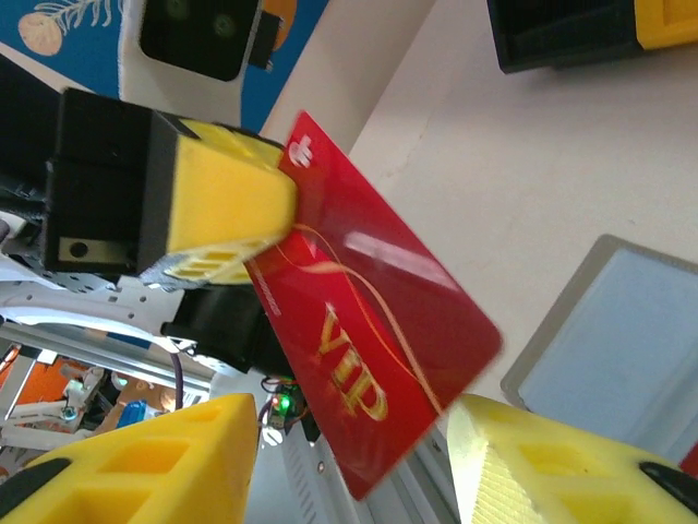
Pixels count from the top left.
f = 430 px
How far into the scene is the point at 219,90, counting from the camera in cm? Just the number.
17.9
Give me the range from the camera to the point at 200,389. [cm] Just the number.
74.9
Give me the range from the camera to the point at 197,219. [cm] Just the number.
11.9
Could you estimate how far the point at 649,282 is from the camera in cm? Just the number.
20.0
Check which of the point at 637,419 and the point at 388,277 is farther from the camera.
point at 637,419
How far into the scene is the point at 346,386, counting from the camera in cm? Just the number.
9.6
